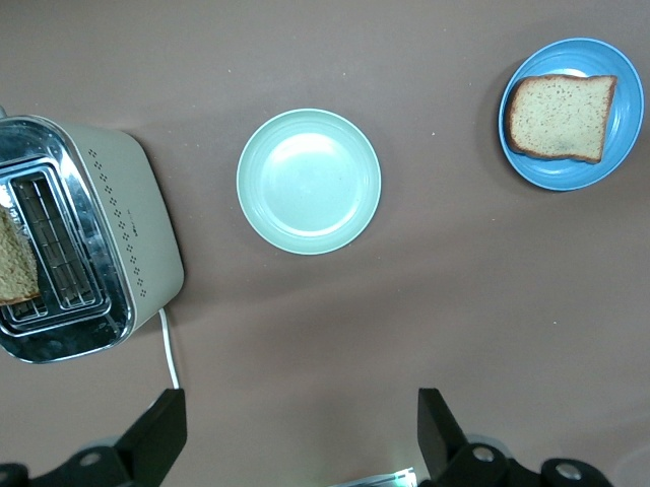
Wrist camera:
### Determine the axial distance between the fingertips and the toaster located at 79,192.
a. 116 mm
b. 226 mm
b. 226 mm

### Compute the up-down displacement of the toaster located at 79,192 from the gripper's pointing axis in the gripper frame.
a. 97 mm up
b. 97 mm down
a. 97 mm up

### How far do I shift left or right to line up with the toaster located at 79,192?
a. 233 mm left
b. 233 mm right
a. 233 mm left

